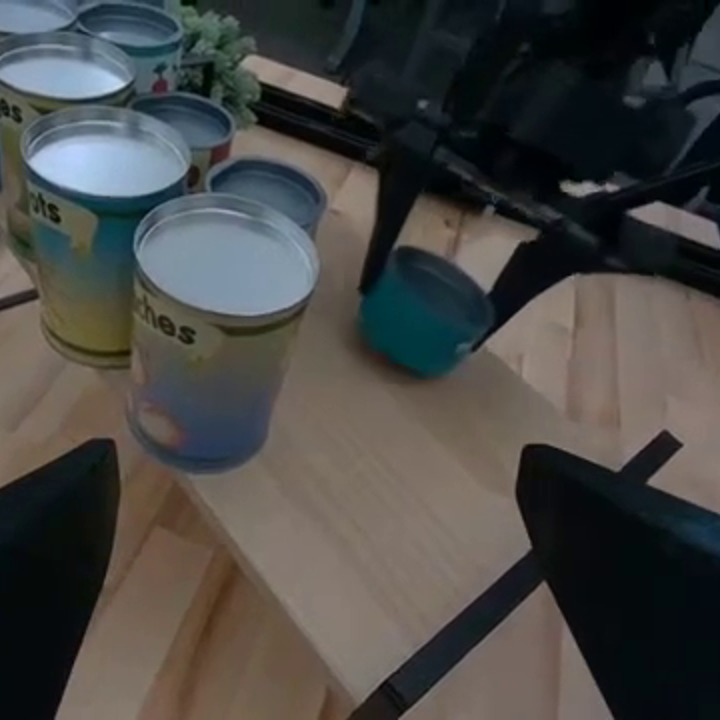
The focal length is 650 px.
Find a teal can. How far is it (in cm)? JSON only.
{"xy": [425, 317], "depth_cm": 32.6}
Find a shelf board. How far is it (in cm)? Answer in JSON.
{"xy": [371, 499], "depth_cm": 29.6}
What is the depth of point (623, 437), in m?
0.559
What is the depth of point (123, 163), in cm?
26.8
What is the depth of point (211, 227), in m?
0.248
